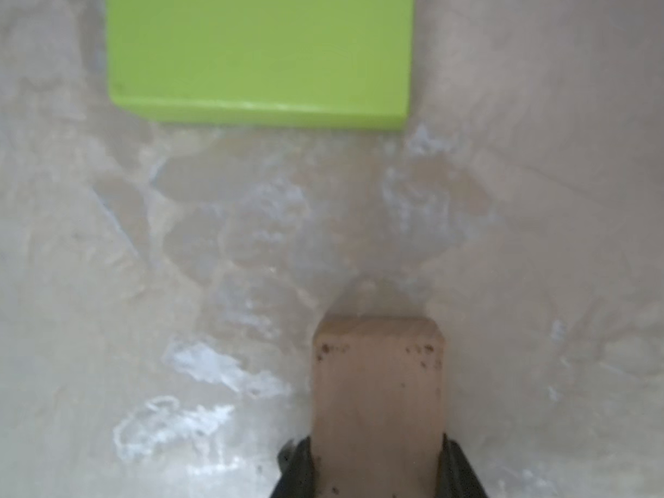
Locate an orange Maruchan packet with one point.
I don't see the orange Maruchan packet anywhere in the frame.

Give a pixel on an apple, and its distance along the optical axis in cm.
There isn't an apple in this view.

what is distance of the spot at (457, 399) to the camera
9.2 centimetres.

Find the pale tan wooden block. Give the pixel, then the depth in cm.
(378, 391), 8.0 centimetres

